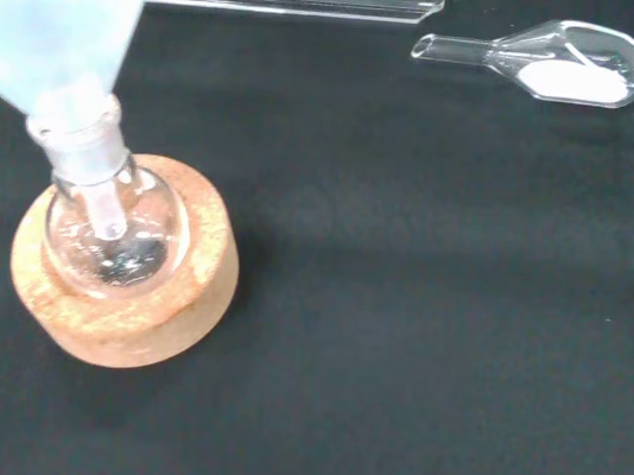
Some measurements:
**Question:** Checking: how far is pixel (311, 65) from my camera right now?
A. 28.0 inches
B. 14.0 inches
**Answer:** B

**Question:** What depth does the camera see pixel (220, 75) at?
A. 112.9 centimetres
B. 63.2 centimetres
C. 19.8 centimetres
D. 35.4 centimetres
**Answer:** D

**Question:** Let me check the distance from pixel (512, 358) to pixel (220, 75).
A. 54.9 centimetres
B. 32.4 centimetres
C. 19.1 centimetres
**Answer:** C

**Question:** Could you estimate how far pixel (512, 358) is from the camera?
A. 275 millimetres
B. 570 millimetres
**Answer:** A

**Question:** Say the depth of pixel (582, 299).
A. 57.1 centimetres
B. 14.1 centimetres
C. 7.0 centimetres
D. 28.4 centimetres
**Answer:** D

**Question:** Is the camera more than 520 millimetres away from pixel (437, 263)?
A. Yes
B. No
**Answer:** B

